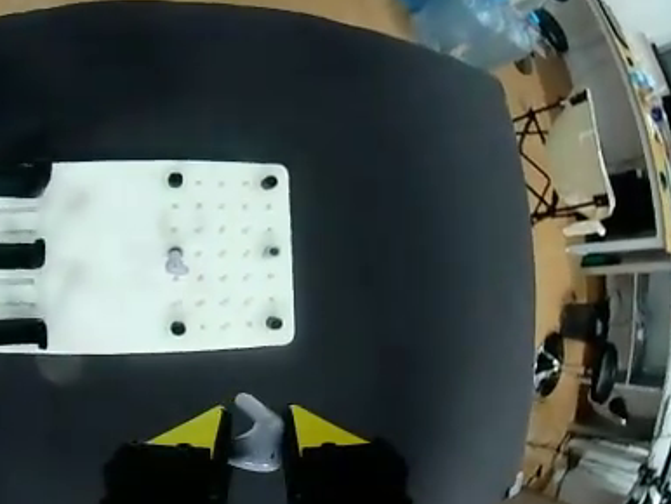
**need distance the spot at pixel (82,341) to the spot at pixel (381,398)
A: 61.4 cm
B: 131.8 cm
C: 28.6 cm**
C

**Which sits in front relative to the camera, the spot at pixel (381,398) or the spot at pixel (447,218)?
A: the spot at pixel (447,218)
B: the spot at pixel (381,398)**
B

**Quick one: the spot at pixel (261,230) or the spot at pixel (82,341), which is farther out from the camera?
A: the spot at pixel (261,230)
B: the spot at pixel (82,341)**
A

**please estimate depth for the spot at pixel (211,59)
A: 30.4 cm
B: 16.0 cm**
A

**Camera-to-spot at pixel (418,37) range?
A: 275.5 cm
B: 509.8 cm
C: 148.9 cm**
C

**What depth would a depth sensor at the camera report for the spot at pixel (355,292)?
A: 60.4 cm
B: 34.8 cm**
B

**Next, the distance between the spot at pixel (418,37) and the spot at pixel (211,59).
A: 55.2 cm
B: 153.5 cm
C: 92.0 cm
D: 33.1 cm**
B

